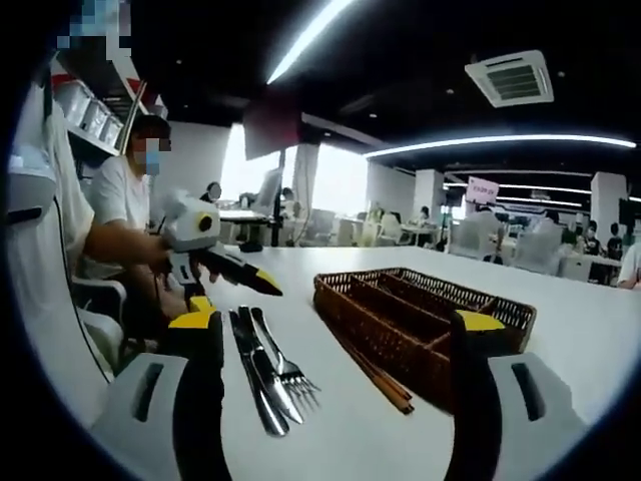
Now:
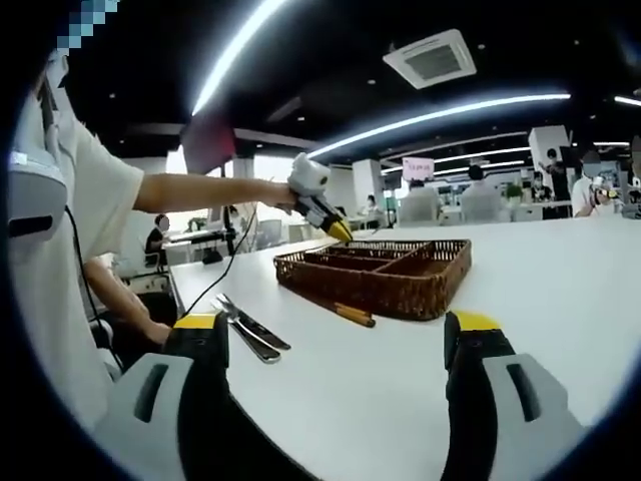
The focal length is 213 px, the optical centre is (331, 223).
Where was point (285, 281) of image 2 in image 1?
[322, 310]
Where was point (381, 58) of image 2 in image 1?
[463, 68]
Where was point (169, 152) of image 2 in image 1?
[234, 124]
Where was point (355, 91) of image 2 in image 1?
[431, 98]
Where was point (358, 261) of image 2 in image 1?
[413, 310]
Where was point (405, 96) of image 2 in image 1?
[480, 112]
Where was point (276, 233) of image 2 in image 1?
[328, 224]
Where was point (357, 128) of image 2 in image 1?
[427, 136]
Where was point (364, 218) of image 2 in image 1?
[416, 229]
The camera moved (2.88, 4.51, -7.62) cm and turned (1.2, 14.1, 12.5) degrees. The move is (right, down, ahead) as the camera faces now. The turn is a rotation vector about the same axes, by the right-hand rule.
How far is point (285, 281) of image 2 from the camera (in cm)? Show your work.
Match in image 1: (322, 310)
Lens distortion: small
Corrected for the turn = (322, 310) rotated by (-1.2, -14.1, -12.5) degrees = (289, 324)
Parallax in y = 324 - 281 = 43 px
Pixels from centre = 324 - 223 = 101 px
Depth = (focal length · move down - pixels from centre · move ahead) / parallax = (213 · 4.51 - 101 · (-7.62)) / 43 = (960.63 - (-769.62)) / 43 = 1730.25 / 43 = 40.2 cm
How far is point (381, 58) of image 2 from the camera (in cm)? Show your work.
Match in image 1: (463, 68)
Lens distortion: too large to triangulate
Depth ≈ 180.9 cm
